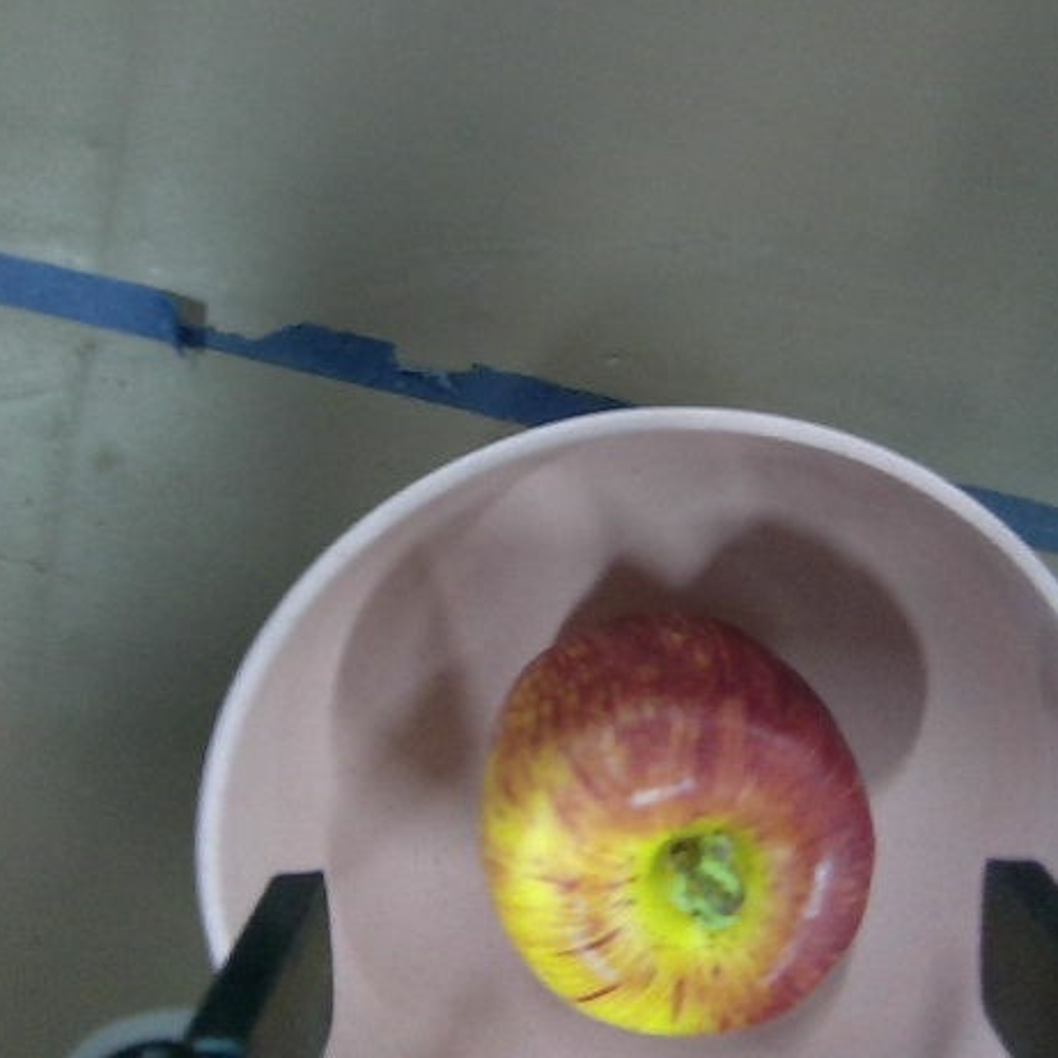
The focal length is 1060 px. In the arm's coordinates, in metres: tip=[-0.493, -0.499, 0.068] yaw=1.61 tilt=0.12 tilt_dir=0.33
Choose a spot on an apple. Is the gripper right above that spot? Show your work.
Apple: pixel (678, 854)
Spot straight below the gripper: (638, 851)
Gap right in the picture ≈ 0.007 m
Gap up in the picture ≈ -0.001 m
Picture right, in the arm's axes = (cos(yaw), sin(yaw)) = (cos(1.61), sin(1.61)) = (-0.039, 0.999)
Picture up, in the arm's axes = (-sin(yaw), cos(yaw)) = (-0.999, -0.039)
Move = gap right * picture right + gap up * picture up = 0.007 * (-0.039, 0.999) + (-0.001) * (-0.999, -0.039) = (0.001, 0.007) m
Goal = tip + move = (-0.493, -0.499) + (0.001, 0.007) = (-0.492, -0.492) m
Length of the move = sqrt(0.001^2 + 0.007^2) = 0.007 m
Lined up (within 0.02 m)? 0.007 < 0.02, so yes
